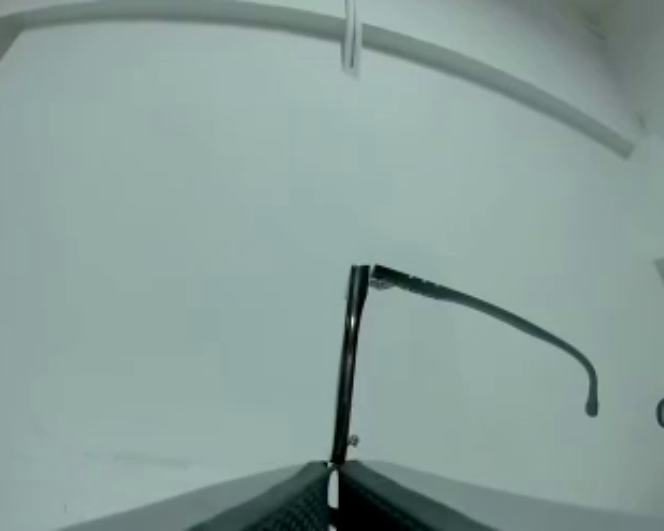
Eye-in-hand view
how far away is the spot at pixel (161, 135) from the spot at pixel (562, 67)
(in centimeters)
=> 149.2 cm
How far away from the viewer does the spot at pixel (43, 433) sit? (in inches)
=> 16.7 in
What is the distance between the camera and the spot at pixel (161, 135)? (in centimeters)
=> 65.8 cm
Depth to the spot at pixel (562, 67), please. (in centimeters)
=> 109.6 cm
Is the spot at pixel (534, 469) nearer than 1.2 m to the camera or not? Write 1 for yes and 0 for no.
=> 1
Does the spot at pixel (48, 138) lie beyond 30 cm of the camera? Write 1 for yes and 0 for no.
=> 1
